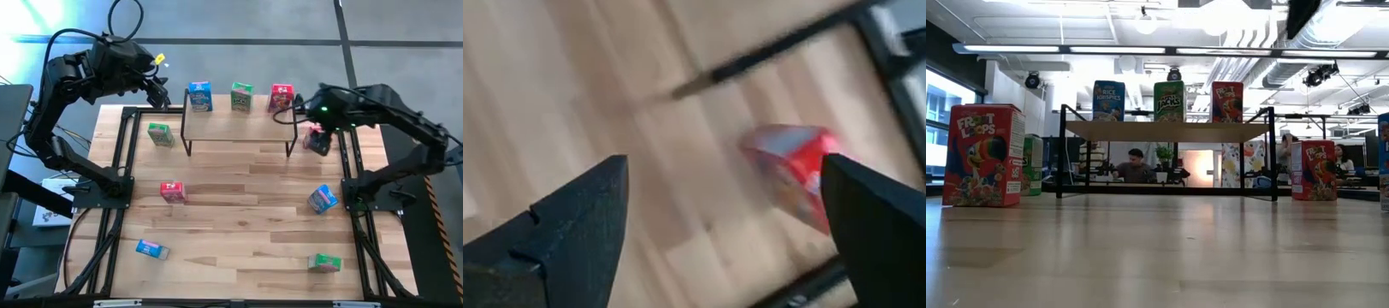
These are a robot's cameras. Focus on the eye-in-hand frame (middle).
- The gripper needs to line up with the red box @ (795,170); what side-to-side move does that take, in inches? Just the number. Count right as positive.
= 2.6
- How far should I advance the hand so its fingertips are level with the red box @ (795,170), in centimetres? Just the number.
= 17.4
